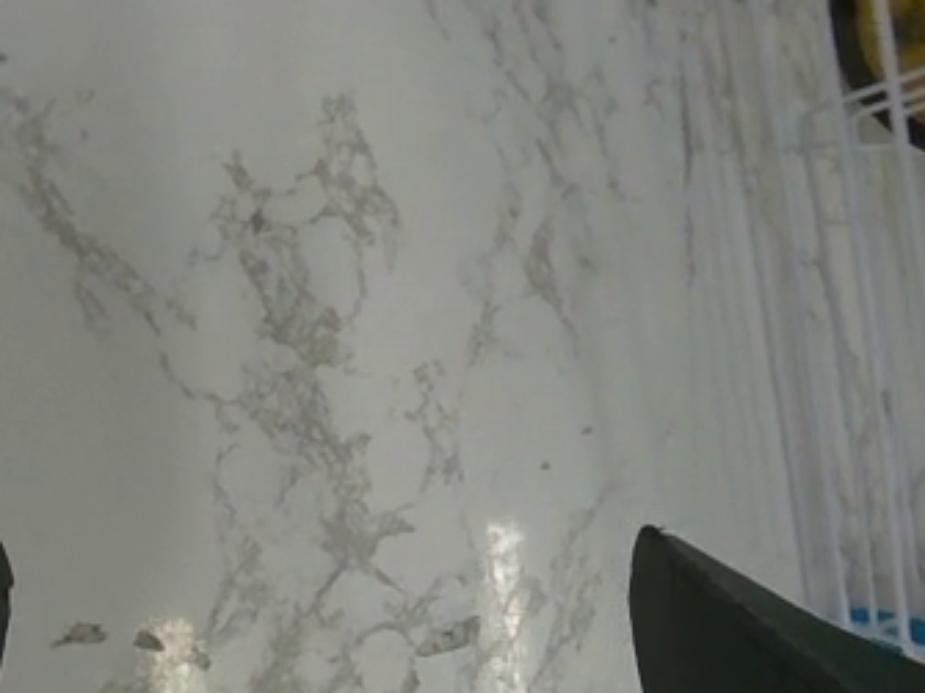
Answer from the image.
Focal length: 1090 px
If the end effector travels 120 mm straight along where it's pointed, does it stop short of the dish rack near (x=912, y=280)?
Yes.

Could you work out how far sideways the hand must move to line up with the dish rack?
Right by 266 mm.

